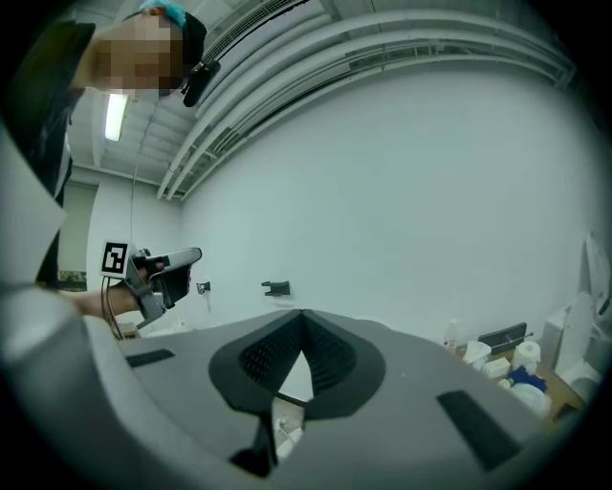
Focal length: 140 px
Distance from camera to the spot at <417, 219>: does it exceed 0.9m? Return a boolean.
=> False
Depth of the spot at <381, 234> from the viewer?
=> 0.694m.
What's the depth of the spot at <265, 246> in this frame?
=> 1.065m.
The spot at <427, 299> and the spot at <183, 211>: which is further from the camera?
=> The spot at <183, 211>.
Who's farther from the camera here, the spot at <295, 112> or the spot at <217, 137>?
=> The spot at <217, 137>.
